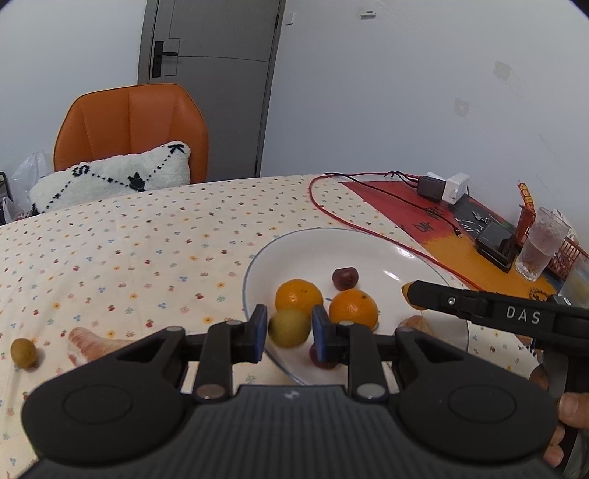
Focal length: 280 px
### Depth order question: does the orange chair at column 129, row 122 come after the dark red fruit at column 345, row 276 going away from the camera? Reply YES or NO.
YES

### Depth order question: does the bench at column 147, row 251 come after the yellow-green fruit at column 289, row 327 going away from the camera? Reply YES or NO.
YES

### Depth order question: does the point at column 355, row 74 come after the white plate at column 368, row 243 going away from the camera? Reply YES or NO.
YES

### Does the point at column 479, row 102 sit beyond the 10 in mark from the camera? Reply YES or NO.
YES

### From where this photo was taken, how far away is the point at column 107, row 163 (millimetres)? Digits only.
581

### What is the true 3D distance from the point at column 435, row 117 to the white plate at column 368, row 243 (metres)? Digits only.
0.755

